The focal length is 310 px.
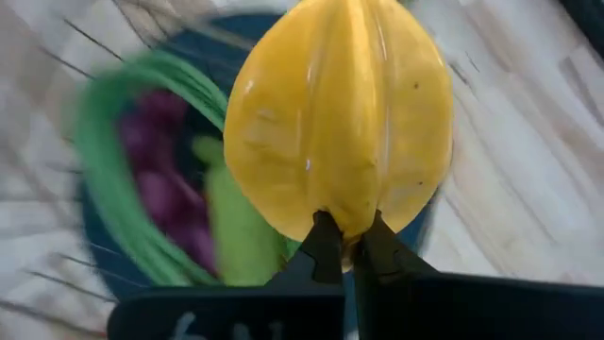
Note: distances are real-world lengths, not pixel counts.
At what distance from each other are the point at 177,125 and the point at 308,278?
0.26 m

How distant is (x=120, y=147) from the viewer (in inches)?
9.32

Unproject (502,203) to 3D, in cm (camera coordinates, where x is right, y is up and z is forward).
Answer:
(22.3, -3.6, 34.6)

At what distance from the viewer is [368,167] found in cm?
8.9

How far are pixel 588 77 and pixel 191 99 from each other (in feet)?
1.44

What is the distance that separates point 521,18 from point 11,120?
58.0 cm

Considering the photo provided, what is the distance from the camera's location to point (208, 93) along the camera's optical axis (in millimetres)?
261

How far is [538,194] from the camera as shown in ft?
1.14

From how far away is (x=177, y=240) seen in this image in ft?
0.80

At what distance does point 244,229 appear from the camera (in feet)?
0.80

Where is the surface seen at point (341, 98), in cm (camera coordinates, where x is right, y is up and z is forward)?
(1.0, 2.1, 8.9)

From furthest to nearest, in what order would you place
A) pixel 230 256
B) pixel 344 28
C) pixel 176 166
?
1. pixel 176 166
2. pixel 230 256
3. pixel 344 28

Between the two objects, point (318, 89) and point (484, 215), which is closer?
point (318, 89)

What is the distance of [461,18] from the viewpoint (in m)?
0.35

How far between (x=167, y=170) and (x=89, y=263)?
166 mm

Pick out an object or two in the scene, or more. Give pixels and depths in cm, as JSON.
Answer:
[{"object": "yellow ribbed toy pepper", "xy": [342, 124], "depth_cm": 8.9}]

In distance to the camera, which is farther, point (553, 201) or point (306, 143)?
point (553, 201)

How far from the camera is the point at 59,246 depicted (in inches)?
12.77
